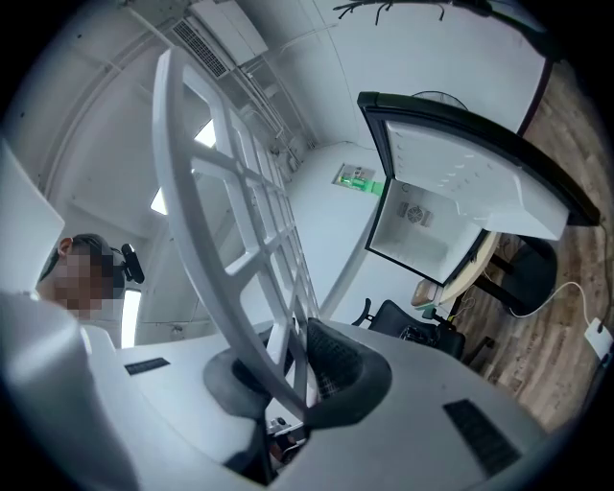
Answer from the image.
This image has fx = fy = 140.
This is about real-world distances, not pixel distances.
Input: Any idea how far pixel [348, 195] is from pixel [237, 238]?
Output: ~1.84 m
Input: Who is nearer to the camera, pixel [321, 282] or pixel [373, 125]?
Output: pixel [373, 125]
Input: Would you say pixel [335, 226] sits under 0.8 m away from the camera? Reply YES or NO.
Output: NO
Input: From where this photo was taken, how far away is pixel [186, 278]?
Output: ~1.88 m
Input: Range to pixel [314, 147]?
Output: ~2.42 m
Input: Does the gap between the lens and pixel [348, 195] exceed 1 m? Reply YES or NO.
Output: YES
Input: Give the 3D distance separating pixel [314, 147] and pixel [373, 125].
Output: ~2.78 m
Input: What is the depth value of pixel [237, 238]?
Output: ~2.24 m
